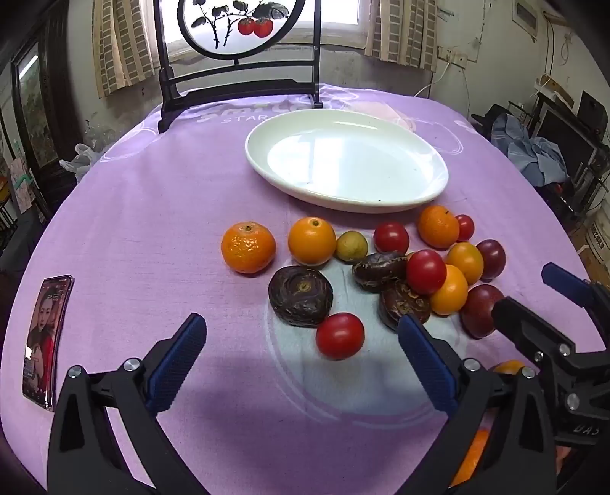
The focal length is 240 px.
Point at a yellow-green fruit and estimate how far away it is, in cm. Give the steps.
Pixel: (352, 246)
Edge pixels: (336, 246), (368, 246)
Apparent span = 368 - 336 = 32 px
True span ≈ 2.6 cm
Depth = focal length · true span / apparent span = 240 · 2.6 / 32 = 19.5 cm
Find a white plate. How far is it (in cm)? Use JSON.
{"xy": [342, 160], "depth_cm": 28.6}
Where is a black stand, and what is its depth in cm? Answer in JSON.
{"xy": [174, 102], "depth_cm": 41.4}
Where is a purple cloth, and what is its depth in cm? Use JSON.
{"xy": [136, 234], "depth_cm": 21.0}
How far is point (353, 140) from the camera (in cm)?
32.3
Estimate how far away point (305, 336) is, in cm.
15.5
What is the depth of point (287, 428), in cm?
11.5
